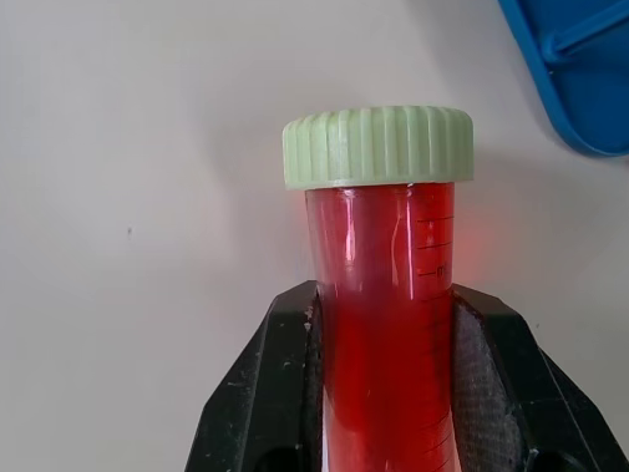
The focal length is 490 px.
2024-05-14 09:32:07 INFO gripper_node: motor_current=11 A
So how far away from us is the surface at (416, 13) in this picture?
=> Approximately 110 mm.
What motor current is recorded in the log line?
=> 11 A
From this vantage point, how far off is the red test tube seen at (385, 371)?
=> Approximately 89 mm.
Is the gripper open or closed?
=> Closed around a tube
Calculate the distance from the surface at (269, 59) to the red test tube seen at (385, 371).
=> Approximately 68 mm.
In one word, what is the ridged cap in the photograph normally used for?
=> Sealing
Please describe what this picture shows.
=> A gripper with black jaws holds a red tube with a ridged pale green cap above a white surface, with part of a blue plastic object in the upper right corner.
How far does the camera sit from the surface at (454, 169)?
=> Approximately 86 mm.
